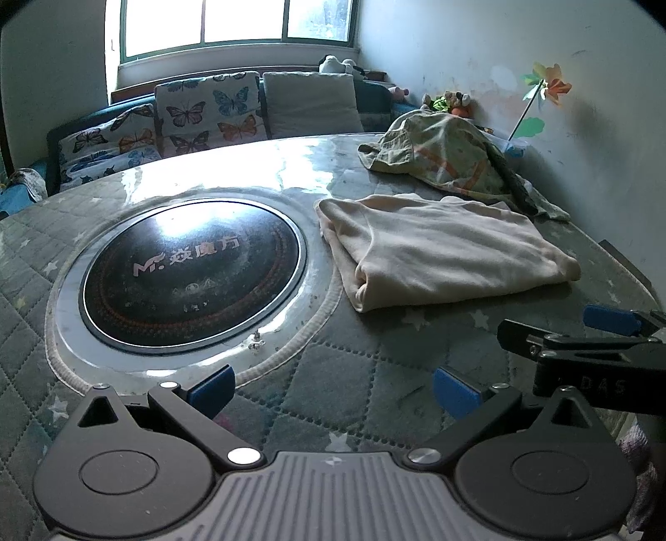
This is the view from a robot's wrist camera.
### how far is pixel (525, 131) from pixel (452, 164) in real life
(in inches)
48.5 in.

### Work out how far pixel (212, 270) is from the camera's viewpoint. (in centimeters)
26.8 cm.

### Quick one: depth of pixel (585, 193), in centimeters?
112.4 cm.

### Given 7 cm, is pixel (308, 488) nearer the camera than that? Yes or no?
Yes.

